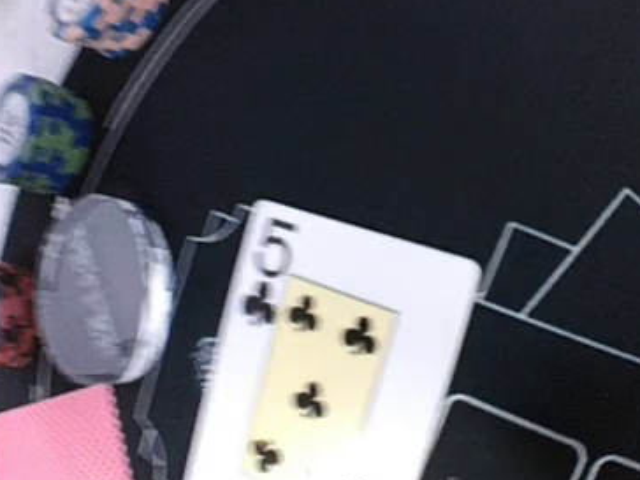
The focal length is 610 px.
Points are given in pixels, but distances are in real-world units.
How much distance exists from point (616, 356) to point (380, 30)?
0.10m

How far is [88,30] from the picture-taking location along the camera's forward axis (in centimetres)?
18.2

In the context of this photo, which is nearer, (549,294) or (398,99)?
(549,294)

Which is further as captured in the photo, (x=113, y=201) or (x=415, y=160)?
(x=113, y=201)

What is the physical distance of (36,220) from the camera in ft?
0.72

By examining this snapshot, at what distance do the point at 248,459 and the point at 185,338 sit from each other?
0.127 feet

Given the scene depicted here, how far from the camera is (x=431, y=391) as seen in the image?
0.13 meters

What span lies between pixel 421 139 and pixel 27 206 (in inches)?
6.52

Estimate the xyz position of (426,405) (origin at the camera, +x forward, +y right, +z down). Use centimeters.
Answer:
(13.1, 2.3, 3.7)

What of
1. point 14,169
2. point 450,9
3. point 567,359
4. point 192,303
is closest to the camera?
point 567,359

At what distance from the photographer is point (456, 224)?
132 mm

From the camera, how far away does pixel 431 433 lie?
12.9 cm

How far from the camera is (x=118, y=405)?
18.3 centimetres

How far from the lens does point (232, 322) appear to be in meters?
0.16

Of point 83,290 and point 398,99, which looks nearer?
point 398,99

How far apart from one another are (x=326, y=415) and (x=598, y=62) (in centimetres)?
10.3

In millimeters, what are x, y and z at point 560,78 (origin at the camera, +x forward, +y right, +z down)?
(122, 52, -35)

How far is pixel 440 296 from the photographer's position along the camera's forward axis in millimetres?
132

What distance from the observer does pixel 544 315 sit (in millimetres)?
119

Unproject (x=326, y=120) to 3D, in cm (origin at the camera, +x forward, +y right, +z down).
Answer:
(15.3, 0.1, -3.0)

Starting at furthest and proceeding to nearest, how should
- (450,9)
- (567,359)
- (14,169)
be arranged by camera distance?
1. (14,169)
2. (450,9)
3. (567,359)

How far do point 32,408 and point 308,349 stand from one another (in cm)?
12.9

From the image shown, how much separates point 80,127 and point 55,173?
0.02m
